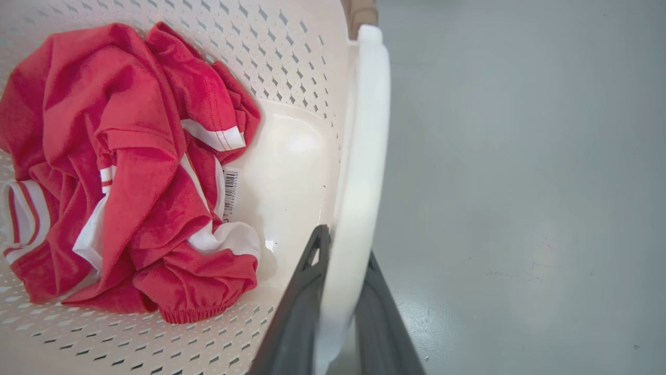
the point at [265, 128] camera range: 234 millimeters
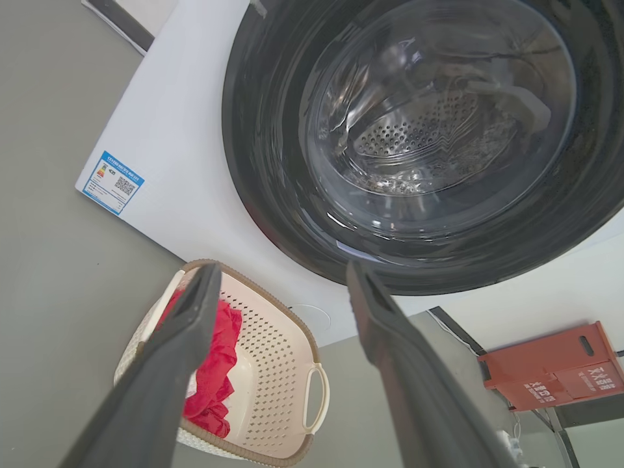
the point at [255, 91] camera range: 391 millimeters
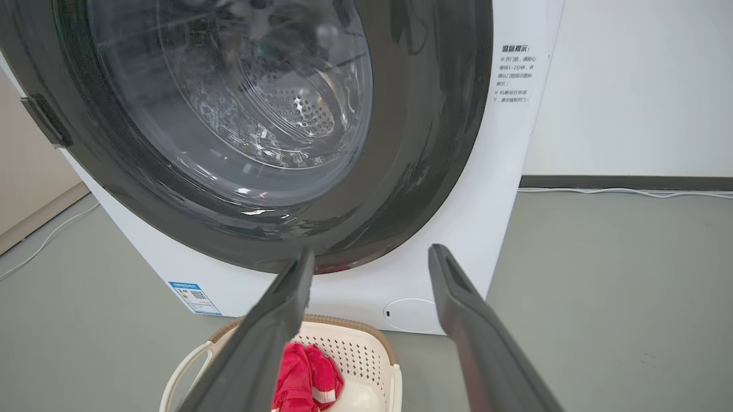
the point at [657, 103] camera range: 691 millimeters
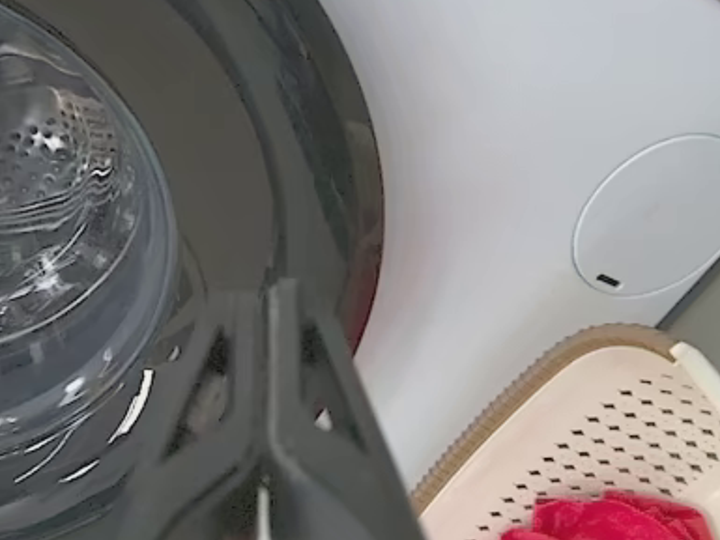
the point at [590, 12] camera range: 480 millimeters
